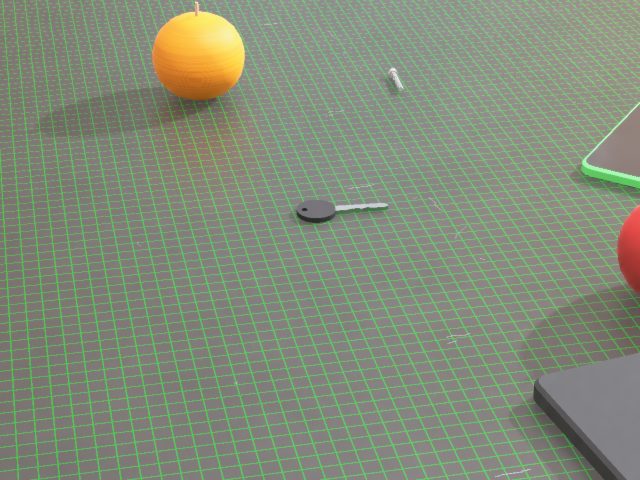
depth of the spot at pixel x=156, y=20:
119.3 cm
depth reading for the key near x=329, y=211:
89.5 cm
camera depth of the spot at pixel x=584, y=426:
68.8 cm
